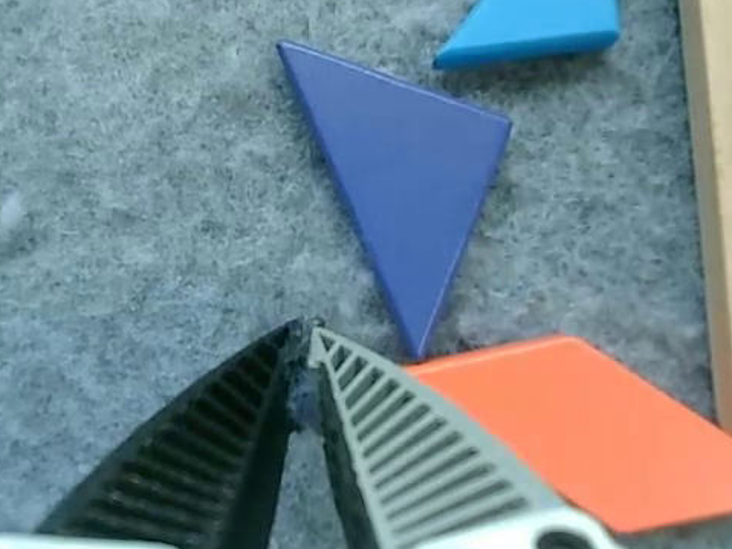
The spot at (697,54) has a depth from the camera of 0.127 m.
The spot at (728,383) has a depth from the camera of 0.125 m.
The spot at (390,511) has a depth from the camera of 0.085 m.
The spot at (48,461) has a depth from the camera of 0.138 m.
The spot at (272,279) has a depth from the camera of 0.137 m.
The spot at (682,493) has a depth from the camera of 0.121 m.
